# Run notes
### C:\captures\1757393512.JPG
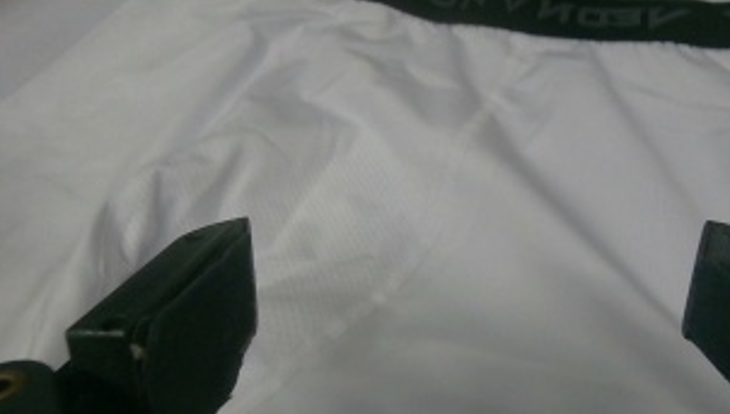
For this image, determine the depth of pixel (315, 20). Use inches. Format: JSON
{"answer_in": 12.0}
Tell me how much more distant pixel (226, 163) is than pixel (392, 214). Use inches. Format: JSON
{"answer_in": 1.3}
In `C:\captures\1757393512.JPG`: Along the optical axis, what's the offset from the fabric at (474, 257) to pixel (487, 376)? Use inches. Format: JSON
{"answer_in": -1.0}
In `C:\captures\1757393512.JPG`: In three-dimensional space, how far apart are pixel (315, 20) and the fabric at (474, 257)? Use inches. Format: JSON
{"answer_in": 7.4}
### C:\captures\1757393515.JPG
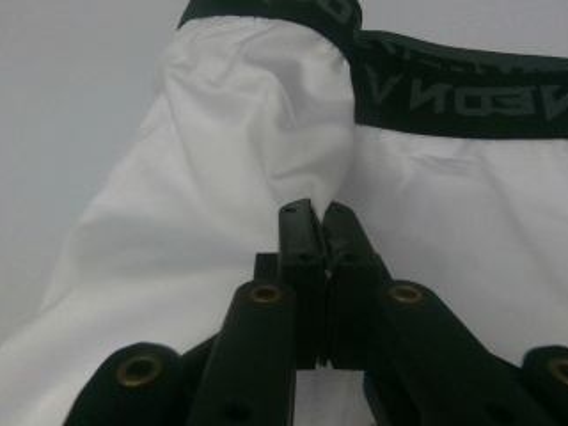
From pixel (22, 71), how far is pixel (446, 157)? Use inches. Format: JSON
{"answer_in": 9.6}
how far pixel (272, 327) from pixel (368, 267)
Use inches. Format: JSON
{"answer_in": 0.9}
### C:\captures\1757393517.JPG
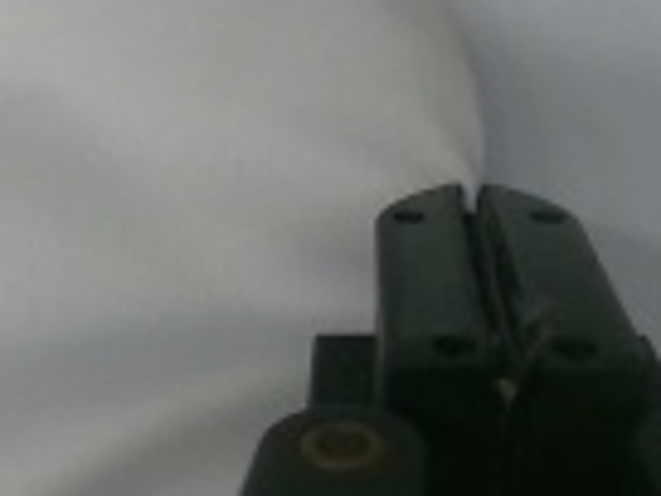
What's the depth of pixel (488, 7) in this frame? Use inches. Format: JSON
{"answer_in": 5.2}
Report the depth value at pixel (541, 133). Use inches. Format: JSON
{"answer_in": 5.0}
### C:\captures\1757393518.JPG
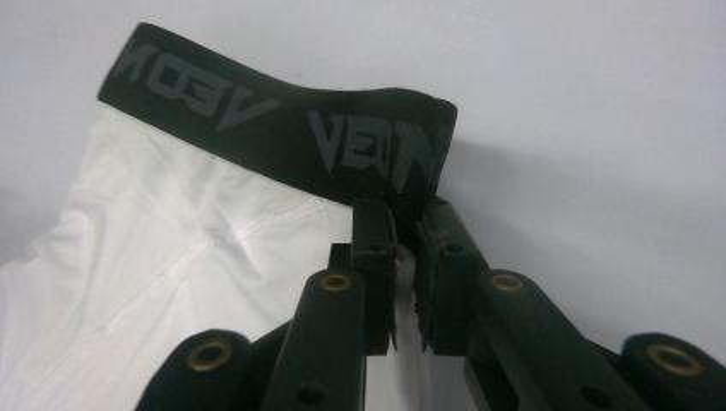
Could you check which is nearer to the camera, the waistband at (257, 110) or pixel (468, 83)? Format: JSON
{"answer": "waistband at (257, 110)"}
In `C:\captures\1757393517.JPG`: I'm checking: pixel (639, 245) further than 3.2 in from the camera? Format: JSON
{"answer": true}
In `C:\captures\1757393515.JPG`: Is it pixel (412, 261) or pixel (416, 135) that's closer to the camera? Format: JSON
{"answer": "pixel (412, 261)"}
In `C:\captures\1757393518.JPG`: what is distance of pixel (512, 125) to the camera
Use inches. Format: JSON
{"answer_in": 5.8}
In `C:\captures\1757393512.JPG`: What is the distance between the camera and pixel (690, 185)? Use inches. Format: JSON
{"answer_in": 7.2}
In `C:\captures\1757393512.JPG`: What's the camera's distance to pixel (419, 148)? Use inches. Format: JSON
{"answer_in": 8.5}
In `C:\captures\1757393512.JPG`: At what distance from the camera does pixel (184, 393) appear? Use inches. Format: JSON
{"answer_in": 2.8}
